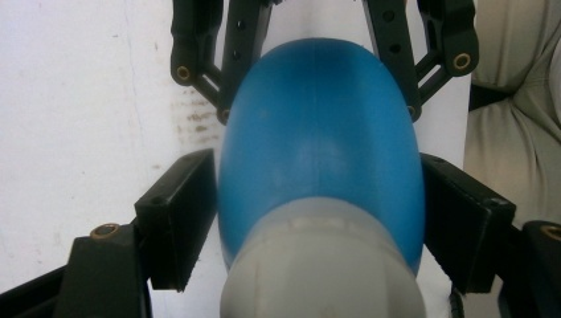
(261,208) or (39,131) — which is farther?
(39,131)

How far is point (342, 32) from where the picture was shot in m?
0.244

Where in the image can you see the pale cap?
[324, 265]

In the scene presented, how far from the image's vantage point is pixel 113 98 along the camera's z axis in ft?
0.894

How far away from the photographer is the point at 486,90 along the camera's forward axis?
0.435 metres

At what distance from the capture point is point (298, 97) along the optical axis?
0.074 metres

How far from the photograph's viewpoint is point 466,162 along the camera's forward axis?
0.380m

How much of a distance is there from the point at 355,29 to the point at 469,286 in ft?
0.728

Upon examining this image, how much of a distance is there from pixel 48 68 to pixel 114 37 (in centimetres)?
7.5

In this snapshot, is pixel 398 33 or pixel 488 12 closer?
pixel 398 33

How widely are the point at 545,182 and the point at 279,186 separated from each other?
0.437 meters

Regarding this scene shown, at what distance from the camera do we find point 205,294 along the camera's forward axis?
1.000 feet

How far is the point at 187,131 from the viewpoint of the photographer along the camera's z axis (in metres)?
0.272

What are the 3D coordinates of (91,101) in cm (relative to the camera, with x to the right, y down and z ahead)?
(-18.2, -5.6, 27.5)

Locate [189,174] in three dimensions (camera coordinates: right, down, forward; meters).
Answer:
(-0.027, 0.004, 0.085)

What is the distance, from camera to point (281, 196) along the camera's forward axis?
66mm

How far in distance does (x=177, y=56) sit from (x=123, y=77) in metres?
0.200

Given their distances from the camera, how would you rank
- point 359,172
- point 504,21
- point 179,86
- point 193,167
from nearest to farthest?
point 359,172
point 193,167
point 179,86
point 504,21
